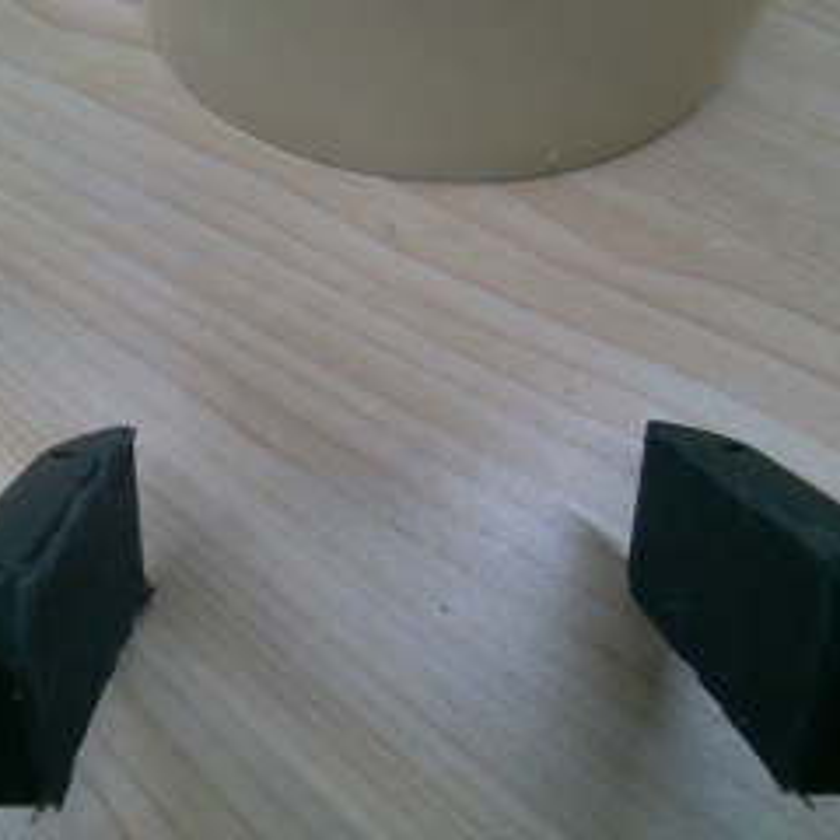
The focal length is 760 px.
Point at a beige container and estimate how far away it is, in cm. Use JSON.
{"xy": [411, 89], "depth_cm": 12.9}
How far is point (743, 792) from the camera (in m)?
0.092
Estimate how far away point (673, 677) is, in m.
0.099
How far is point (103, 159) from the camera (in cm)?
14.8
